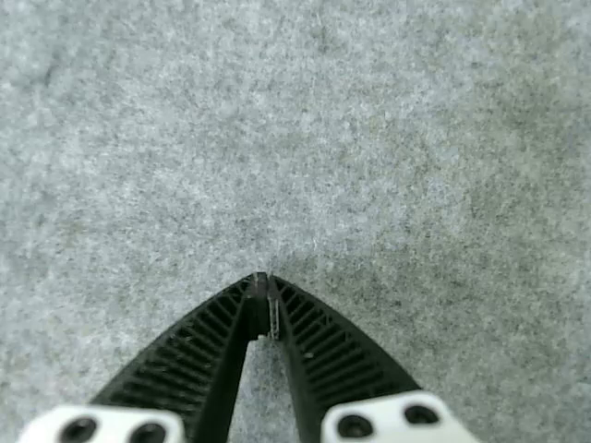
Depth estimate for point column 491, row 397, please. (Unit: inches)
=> 5.0 in, roughly.
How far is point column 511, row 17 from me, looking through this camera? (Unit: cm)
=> The camera is 13.6 cm from point column 511, row 17.
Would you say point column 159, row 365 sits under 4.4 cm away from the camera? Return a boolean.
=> false
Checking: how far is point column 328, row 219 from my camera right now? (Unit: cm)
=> Roughly 13.3 cm from the viewpoint.
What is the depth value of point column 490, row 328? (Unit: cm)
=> Close to 12.8 cm.
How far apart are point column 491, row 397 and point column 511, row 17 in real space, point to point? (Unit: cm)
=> 11.9 cm or so.
